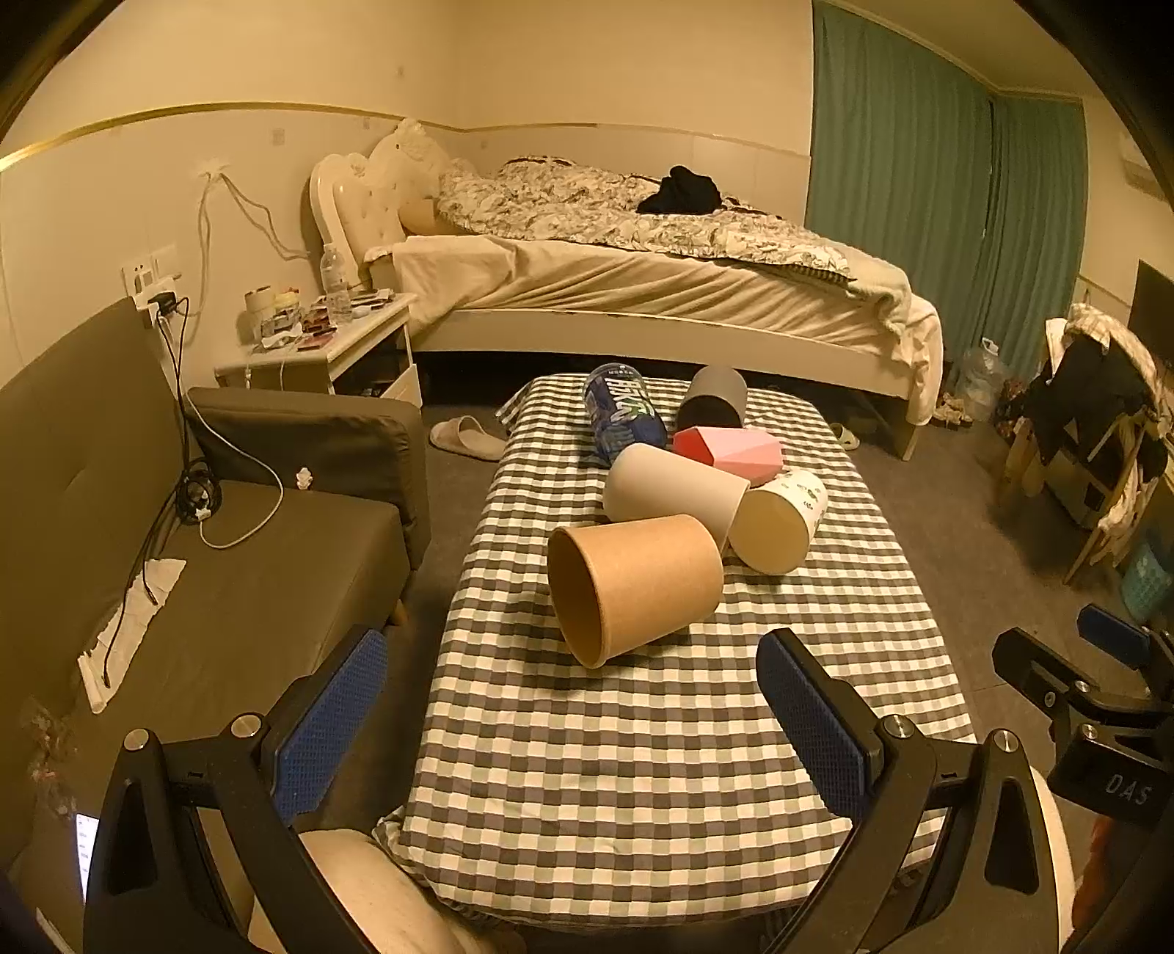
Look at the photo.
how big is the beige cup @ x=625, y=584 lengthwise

0.107 m

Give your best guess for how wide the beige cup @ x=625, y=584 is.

0.072 m

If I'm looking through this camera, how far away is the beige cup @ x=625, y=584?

0.235 m

